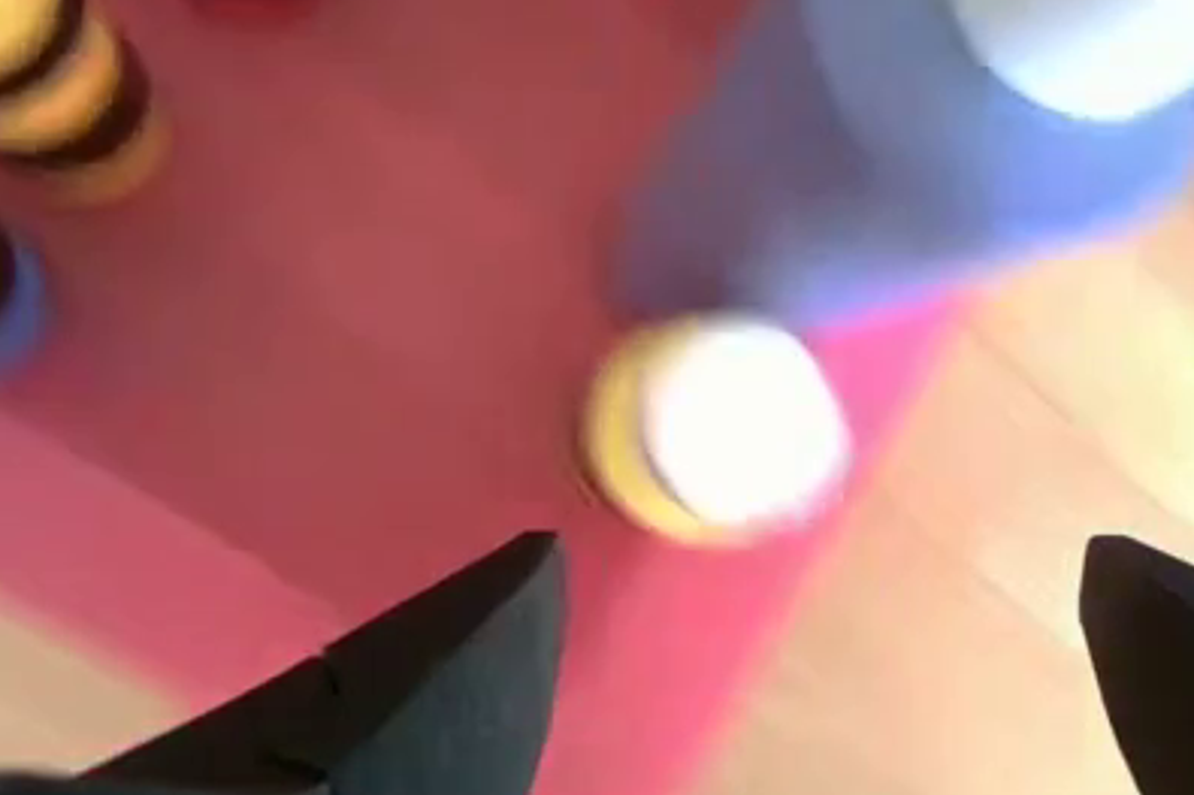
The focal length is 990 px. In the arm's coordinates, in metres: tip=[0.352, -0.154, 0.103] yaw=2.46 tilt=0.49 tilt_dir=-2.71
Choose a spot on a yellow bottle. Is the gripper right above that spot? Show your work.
Yellow bottle: pixel (708, 430)
Spot straight below the gripper: (666, 529)
Offset right in the image ~ -0.010 m, after correcting for the viewing angle (in raw pixels, the point is right of the landing spot)
Offset up in the image ~ 0.017 m
Image right, in the arm's axes = (cos(yaw), sin(yaw)) = (cos(2.46), sin(2.46)) = (-0.777, 0.630)
Image up, in the arm's axes = (-sin(yaw), cos(yaw)) = (-0.630, -0.777)
Move = offset right * image right + offset up * image up = -0.010 * (-0.777, 0.630) + 0.017 * (-0.630, -0.777) = (-0.003, -0.020) m
New position = tip + move = (0.352, -0.154) + (-0.003, -0.020) = (0.349, -0.174) m
Distance to move = sqrt((-0.003)**2 + (-0.020)**2) = 0.02022 m
Lined up (within 0.02 m)? 0.02022 >= 0.02, so no
